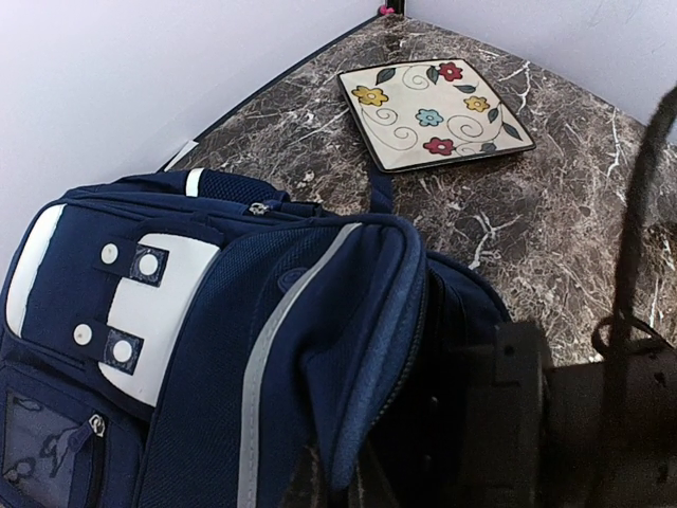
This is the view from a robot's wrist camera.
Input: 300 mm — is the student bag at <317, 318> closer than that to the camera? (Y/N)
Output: Y
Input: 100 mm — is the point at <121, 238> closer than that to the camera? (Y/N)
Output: N
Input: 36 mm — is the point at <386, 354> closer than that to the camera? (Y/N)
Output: N
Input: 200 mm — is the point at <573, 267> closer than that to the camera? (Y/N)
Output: N
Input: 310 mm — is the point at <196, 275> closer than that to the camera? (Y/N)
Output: Y
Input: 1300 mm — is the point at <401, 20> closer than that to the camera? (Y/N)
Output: Y
